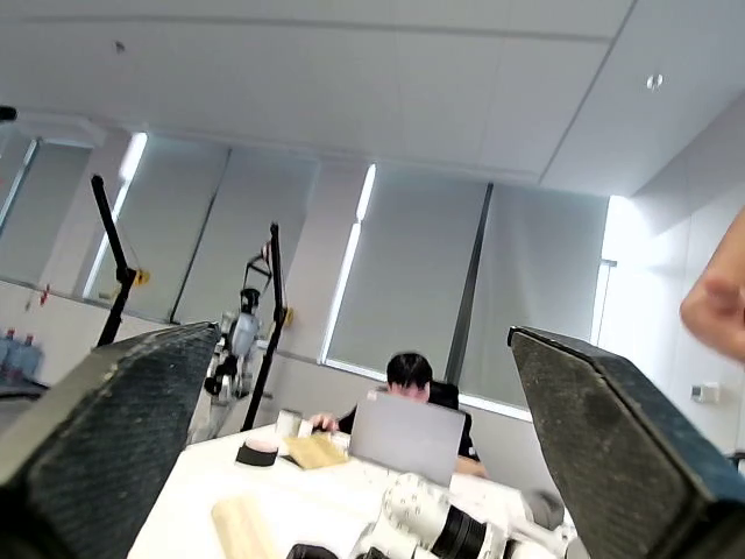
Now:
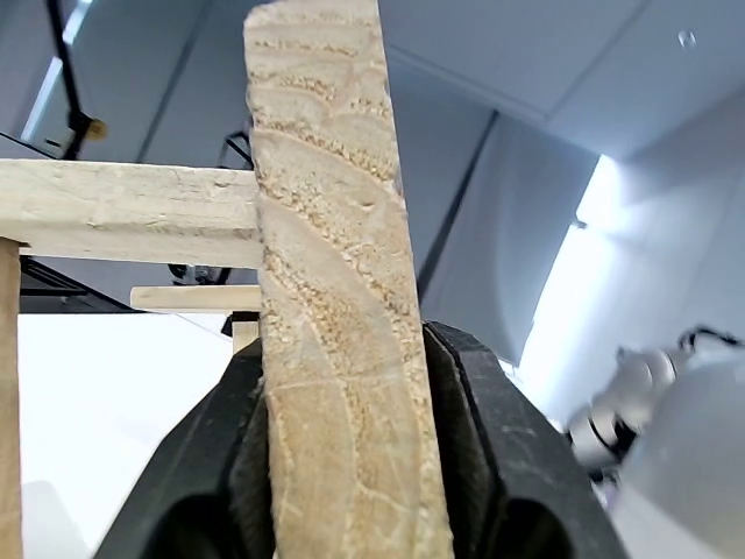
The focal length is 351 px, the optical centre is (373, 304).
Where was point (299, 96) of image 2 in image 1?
moved
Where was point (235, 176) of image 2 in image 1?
moved
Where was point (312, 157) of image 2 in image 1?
moved
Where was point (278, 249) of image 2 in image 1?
moved
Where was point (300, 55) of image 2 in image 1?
moved
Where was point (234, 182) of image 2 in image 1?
moved
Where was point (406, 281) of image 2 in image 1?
moved
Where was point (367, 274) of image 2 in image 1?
moved
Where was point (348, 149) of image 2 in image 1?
moved
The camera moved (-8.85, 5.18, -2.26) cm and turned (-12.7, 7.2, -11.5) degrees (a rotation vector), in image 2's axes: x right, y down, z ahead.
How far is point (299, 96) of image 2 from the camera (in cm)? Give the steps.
In image 1: it moved, so can't triangulate
Depth by eye ≈ 7.5 cm
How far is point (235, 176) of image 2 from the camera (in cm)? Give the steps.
In image 1: it moved, so can't triangulate
Depth by eye ≈ 8.8 cm
